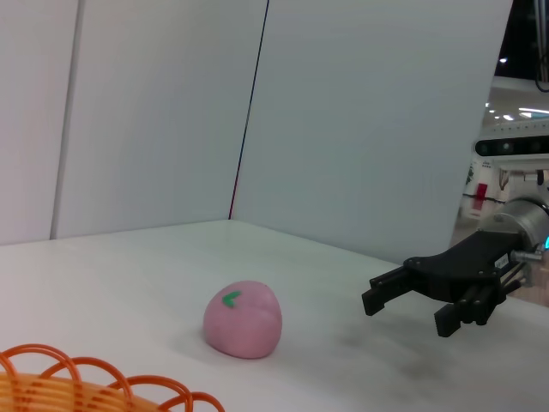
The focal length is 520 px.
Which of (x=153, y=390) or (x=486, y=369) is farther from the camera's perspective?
(x=486, y=369)

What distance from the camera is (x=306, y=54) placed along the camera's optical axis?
81.0 cm

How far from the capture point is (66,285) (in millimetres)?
459

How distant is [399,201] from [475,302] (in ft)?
1.38

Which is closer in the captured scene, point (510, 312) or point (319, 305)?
point (319, 305)

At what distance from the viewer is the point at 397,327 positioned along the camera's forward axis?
49.8 cm

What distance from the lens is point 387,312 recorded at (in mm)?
537

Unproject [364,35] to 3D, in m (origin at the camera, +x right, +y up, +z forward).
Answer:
(0.140, 0.253, 0.771)

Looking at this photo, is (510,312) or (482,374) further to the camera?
(510,312)

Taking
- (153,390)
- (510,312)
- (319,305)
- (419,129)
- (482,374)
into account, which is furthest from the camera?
(419,129)

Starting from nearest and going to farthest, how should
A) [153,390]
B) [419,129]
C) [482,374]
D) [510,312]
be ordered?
[153,390] → [482,374] → [510,312] → [419,129]

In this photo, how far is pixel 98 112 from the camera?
592 millimetres

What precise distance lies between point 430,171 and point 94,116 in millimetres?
457

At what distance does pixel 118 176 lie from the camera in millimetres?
641

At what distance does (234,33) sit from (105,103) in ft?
0.83

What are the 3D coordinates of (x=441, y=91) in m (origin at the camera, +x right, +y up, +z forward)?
(0.241, 0.163, 0.735)

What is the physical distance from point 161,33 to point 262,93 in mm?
237

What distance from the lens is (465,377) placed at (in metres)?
0.41

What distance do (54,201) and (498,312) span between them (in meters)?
0.52

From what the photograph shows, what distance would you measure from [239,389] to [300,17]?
2.070 feet

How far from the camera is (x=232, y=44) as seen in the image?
0.77m

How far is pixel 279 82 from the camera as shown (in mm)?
833

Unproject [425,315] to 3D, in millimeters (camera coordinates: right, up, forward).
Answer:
(165, -113, 553)
